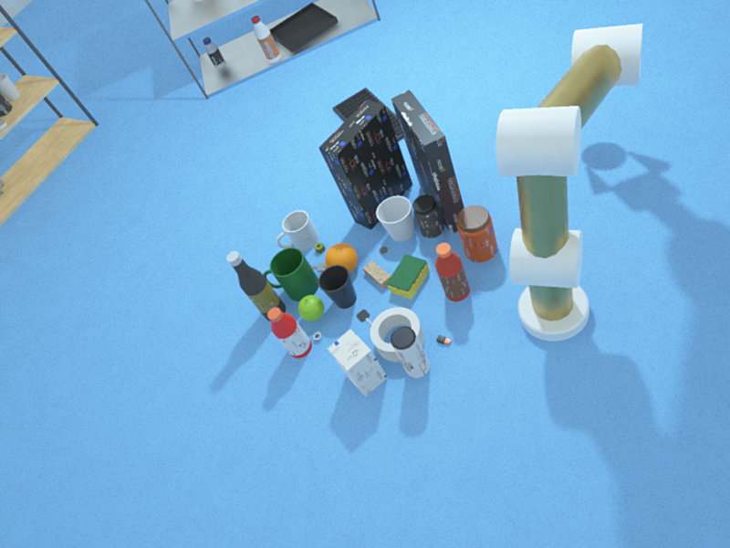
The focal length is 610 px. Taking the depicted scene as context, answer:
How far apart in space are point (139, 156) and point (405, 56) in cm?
100.1

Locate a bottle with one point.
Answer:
(451, 273)

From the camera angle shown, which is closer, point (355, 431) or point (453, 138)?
point (355, 431)

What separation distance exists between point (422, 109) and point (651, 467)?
853mm

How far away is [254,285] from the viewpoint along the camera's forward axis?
4.622ft

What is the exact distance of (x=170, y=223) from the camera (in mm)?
1880

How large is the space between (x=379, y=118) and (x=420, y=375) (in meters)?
0.616

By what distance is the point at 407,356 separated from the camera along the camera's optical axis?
4.009 feet

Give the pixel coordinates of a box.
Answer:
[430, 157]

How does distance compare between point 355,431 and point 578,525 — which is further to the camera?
point 355,431

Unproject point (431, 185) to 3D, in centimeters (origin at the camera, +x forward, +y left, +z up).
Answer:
(144.7, -15.8, 21.0)

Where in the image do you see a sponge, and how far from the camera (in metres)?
(408, 276), 1.420 metres

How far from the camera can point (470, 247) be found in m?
1.384

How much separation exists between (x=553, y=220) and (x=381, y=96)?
1.048m

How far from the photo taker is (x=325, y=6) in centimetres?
236.2

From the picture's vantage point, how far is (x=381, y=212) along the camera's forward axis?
152.6 cm

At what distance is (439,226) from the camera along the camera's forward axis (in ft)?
4.887

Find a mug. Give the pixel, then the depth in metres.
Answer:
(296,280), 1.466 metres

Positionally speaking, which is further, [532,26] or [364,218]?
[532,26]

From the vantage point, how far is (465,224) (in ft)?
4.418

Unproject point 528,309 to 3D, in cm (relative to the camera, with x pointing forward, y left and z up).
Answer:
(127.6, -34.5, -7.4)
